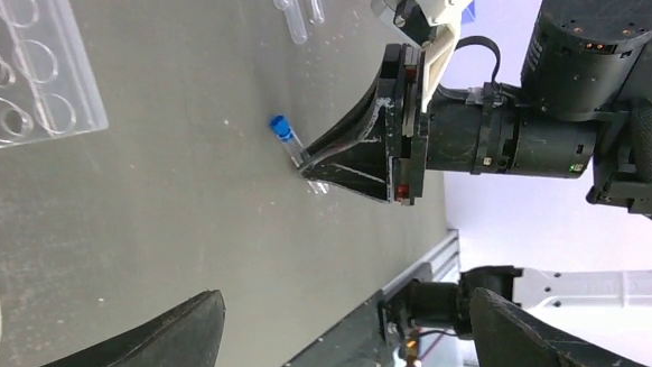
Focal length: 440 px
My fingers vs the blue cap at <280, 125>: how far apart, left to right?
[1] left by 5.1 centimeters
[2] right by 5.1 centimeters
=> 1
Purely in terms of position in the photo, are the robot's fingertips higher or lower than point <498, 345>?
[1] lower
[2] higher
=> 2
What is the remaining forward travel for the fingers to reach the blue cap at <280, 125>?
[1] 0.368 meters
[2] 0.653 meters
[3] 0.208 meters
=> 3
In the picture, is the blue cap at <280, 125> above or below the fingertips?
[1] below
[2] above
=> 2
